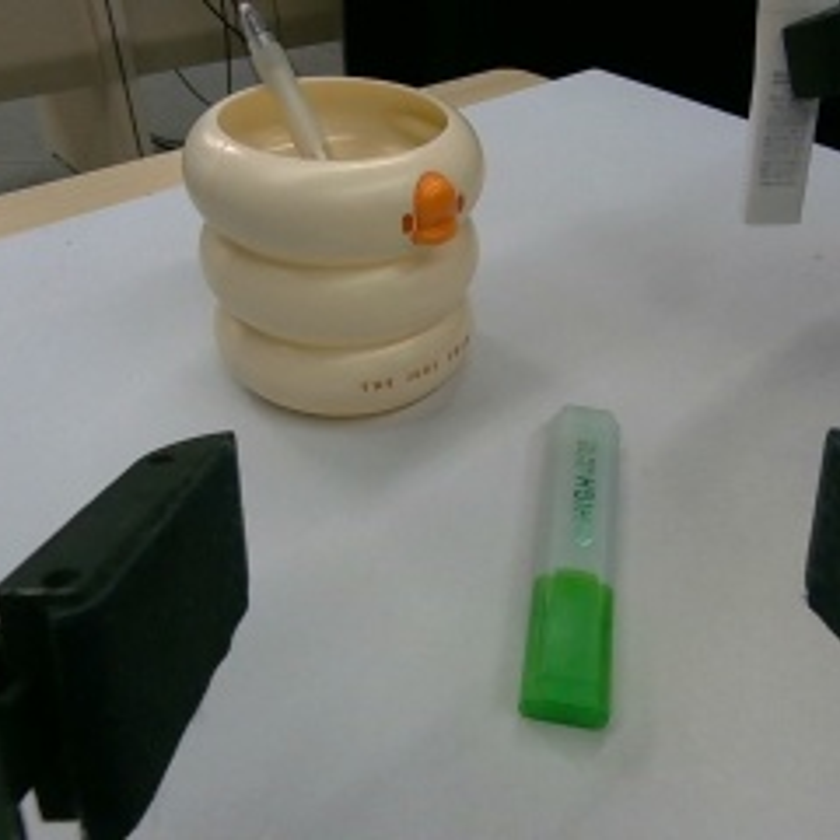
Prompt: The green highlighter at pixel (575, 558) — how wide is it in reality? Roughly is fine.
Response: Around 1 inch

